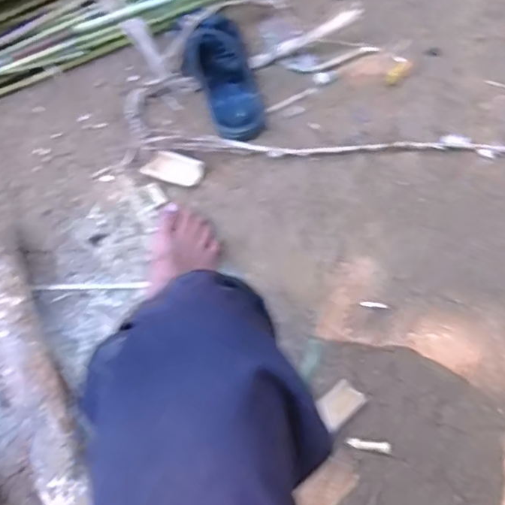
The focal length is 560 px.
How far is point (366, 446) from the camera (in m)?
0.694
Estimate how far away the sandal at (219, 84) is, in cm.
92.5
